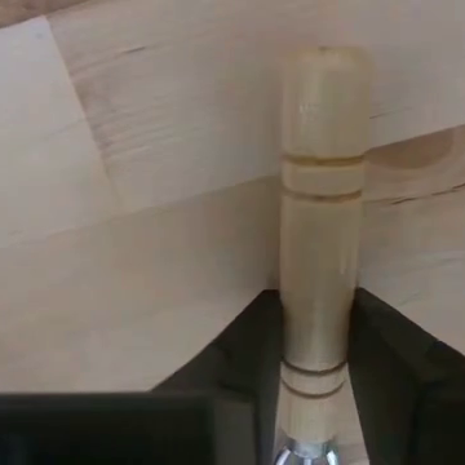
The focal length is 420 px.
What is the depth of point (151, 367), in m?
0.114
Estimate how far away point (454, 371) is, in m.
0.065
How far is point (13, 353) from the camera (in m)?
0.112
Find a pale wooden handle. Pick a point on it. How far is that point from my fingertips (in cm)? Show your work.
Where the fingertips would meet: at (314, 307), depth ≈ 10.9 cm
Pale wooden handle: at (330, 71), depth ≈ 7.5 cm
Forward = object depth − fingertip depth = 7.5 − 10.9 = -3.4 cm
Right of the fingertips ≈ 0.0 cm
Down from the fingertips ≈ -4.8 cm
Straight-line distance = √(forward² + right² + down²) = √((-3.4)² + 0.0² + (-4.8)²) = 5.9 cm
